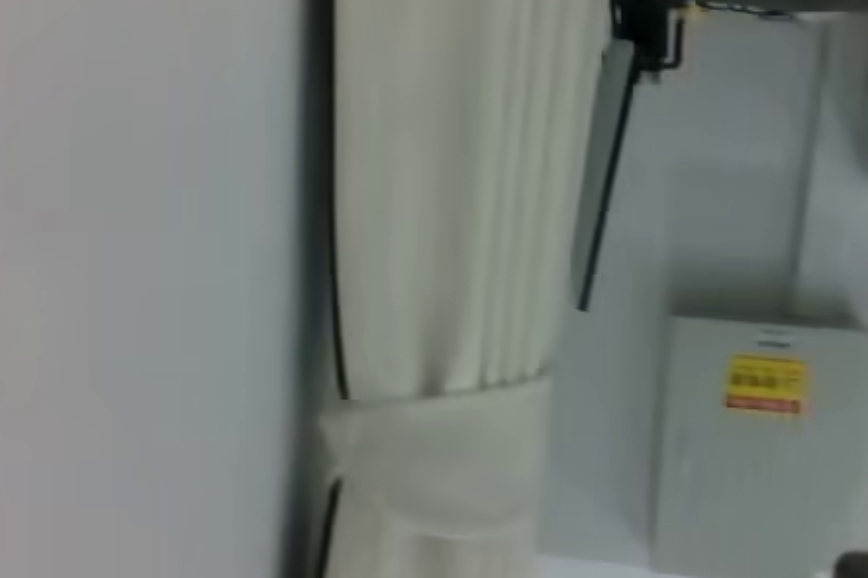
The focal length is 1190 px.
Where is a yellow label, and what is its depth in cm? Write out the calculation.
Position in the image: (763, 385)
Edge pixels: (725, 380), (805, 389)
Size in the image = √((805 - 725)² + (389 - 380)²) = 81 px
Actual size ≈ 18.9 cm
Depth = focal length × actual size / size in the image = 1190 × 18.9 / 81 = 277.7 cm
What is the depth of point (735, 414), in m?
2.894
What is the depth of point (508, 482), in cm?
78.7
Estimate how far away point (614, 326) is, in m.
2.955
